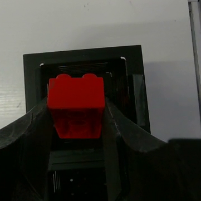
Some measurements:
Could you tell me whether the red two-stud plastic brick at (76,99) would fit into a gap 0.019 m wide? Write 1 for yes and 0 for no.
0
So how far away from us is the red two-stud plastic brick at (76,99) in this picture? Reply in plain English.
The depth is 0.125 m.
